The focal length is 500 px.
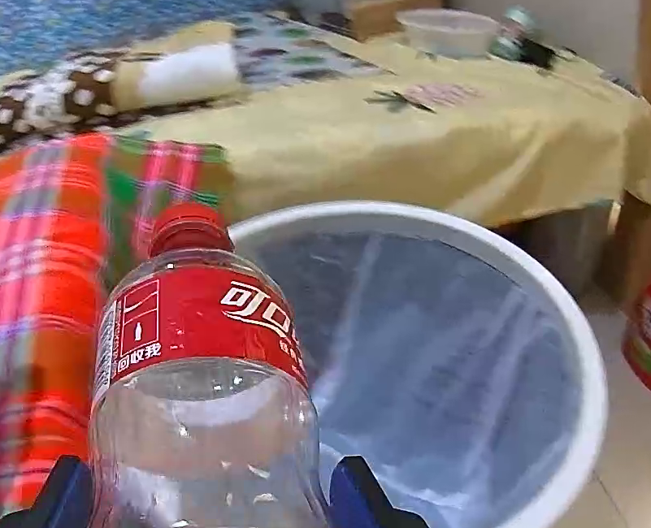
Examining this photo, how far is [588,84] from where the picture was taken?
809mm

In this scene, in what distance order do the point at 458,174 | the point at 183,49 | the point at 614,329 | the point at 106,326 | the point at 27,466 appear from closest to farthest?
1. the point at 106,326
2. the point at 27,466
3. the point at 458,174
4. the point at 183,49
5. the point at 614,329

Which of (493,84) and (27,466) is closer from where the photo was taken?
(27,466)

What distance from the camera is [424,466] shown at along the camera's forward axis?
335 mm

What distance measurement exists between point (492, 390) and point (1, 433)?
279mm

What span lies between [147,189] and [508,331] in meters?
0.393

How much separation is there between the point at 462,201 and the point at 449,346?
1.401 ft

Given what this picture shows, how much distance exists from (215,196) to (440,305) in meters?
0.320

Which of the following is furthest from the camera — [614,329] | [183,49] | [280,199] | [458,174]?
[614,329]

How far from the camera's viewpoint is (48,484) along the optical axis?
0.082 meters

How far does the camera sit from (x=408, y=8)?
1.164 m

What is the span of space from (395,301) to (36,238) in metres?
0.249

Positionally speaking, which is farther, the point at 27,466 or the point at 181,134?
the point at 181,134

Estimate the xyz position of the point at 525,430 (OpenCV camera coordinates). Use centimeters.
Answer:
(12.2, 9.1, 26.8)

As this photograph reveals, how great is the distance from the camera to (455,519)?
1.010 ft

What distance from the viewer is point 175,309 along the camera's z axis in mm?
114

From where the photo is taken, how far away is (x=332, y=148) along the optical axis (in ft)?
2.050

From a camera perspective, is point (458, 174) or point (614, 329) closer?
point (458, 174)

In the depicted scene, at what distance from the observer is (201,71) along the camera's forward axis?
2.386ft

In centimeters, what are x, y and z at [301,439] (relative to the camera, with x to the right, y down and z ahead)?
(-0.5, 3.9, 10.8)

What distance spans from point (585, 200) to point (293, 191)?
1.633 ft

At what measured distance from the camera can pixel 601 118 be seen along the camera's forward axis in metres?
0.718

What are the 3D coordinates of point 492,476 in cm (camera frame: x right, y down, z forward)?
(11.7, 13.1, 29.6)
